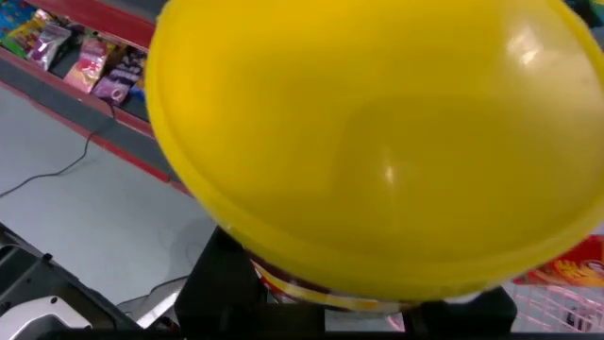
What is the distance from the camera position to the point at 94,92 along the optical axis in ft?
2.832

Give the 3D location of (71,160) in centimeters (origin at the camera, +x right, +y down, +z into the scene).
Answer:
(-102.0, -5.3, 138.9)

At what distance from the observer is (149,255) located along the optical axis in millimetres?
1207

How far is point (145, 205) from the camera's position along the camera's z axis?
4.202ft

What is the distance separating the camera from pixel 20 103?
1.505 metres

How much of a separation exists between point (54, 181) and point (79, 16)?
49.49 inches

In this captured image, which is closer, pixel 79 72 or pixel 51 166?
pixel 79 72

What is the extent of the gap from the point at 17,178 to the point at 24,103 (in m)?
0.390

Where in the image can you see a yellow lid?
[378,142]

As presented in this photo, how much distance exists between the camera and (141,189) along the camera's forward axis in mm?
1306

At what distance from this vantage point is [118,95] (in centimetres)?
84.1

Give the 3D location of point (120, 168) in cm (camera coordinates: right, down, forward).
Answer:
(-77.9, -1.4, 135.2)

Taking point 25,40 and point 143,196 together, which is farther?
point 143,196

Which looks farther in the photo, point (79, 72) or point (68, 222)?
point (68, 222)

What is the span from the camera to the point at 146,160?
1.236 meters

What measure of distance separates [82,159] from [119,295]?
64.1cm

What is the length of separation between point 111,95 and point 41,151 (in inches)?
34.76

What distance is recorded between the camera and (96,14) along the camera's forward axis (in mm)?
399
